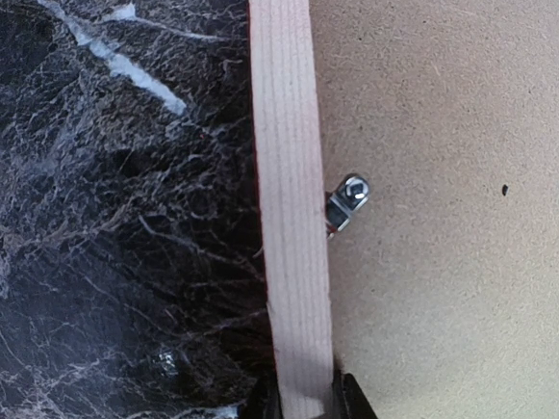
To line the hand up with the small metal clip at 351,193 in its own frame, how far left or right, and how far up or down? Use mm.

right by 12 and up by 55

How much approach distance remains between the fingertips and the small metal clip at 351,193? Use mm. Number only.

24

